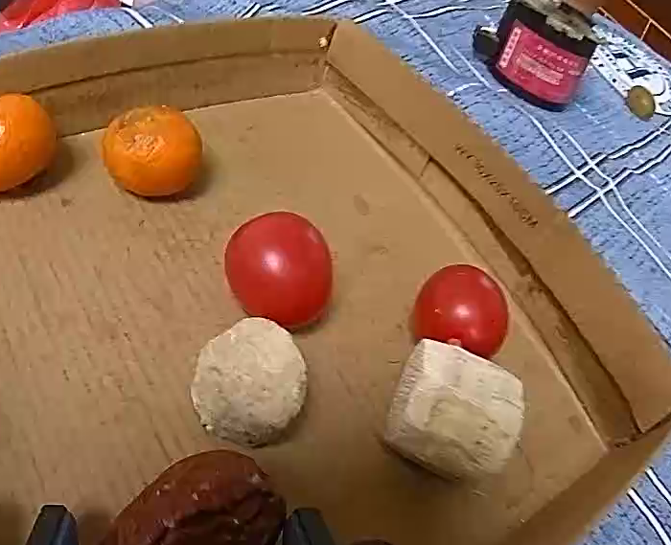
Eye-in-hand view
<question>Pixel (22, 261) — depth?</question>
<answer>It's 15.8 centimetres away.</answer>
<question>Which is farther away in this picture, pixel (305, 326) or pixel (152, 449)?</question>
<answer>pixel (305, 326)</answer>
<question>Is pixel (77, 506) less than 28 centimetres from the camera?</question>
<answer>yes</answer>
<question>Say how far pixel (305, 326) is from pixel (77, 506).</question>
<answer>That's roughly 8.3 centimetres.</answer>
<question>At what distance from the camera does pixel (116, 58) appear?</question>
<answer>It's 19.8 centimetres away.</answer>
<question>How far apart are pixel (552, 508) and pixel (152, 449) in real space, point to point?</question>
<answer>About 11.5 centimetres apart.</answer>
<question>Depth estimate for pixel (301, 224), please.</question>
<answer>It's 16.3 centimetres away.</answer>
